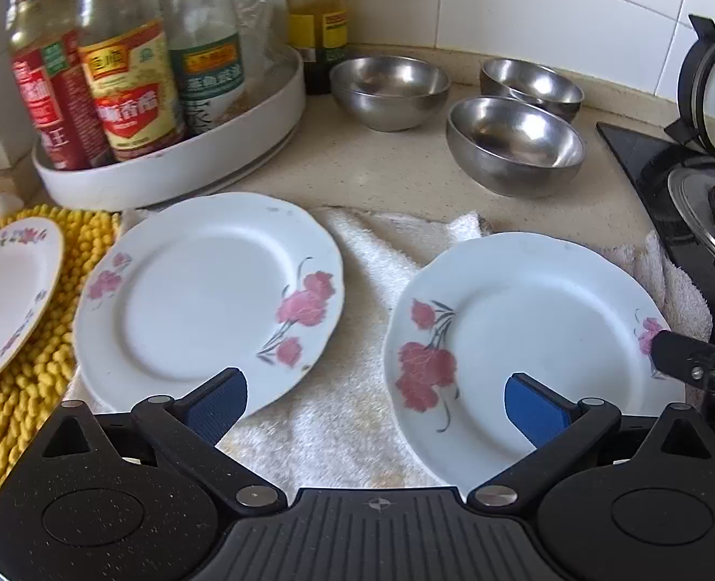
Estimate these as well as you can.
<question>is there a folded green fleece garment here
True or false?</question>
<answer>false</answer>
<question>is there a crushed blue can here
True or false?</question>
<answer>false</answer>
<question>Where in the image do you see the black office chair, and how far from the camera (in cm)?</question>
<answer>black office chair not found</answer>
